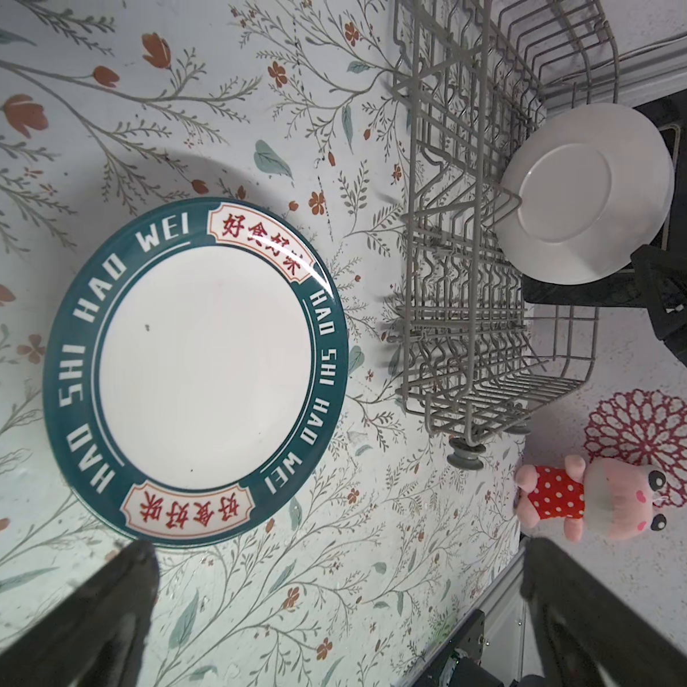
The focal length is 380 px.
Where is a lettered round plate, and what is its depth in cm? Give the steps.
Position in the image: (196, 354)
Edges: (52, 327), (337, 416)
Apparent span = √((337 − 52)² + (416 − 327)²) = 299 px
Actual span ≈ 16.7 cm
Depth = focal length × actual span / apparent span = 380 × 16.7 / 299 = 21.2 cm
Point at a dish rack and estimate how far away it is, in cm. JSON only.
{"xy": [513, 60], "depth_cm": 47.2}
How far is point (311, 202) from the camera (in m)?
0.273
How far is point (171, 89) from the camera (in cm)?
20.3
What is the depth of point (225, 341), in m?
0.227
